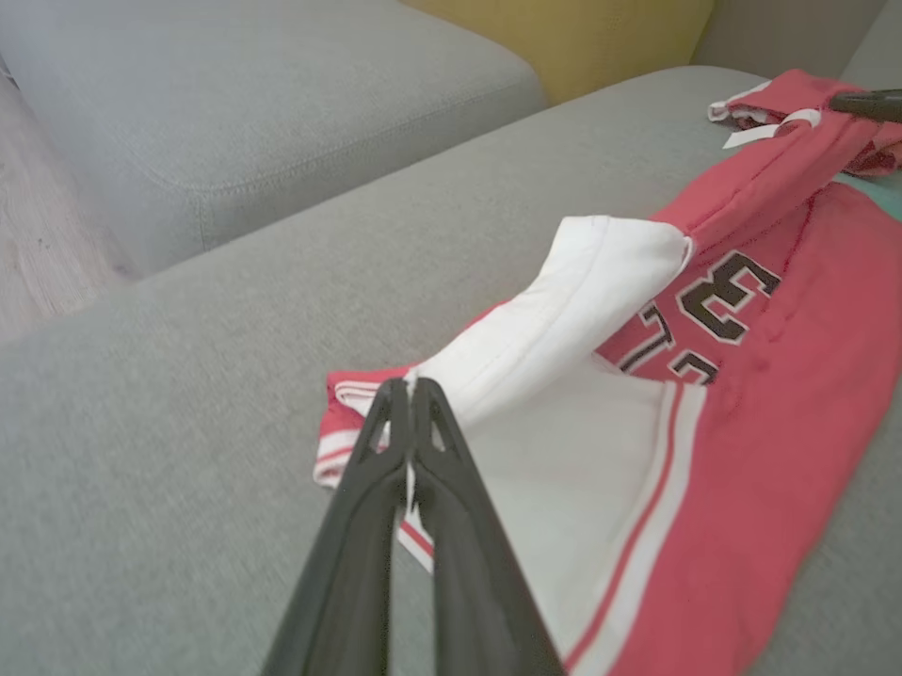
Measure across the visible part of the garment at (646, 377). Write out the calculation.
True span ≈ 15.9 cm
Edges: (555, 239), (786, 588)
Span in the image = sqrt((786 - 555)^2 + (588 - 239)^2) = 419 px
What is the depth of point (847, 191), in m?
0.330
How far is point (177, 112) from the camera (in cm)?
48.3
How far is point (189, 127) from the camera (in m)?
0.466
